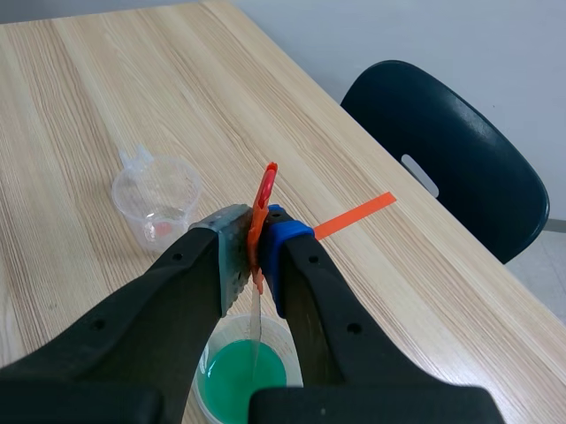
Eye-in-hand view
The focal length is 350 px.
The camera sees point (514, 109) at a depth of 1048 mm.
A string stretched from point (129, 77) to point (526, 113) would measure 1119 mm.
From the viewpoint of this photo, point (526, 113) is 1059 mm away.
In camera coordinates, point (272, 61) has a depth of 706 mm.
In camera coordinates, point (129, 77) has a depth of 606 mm.
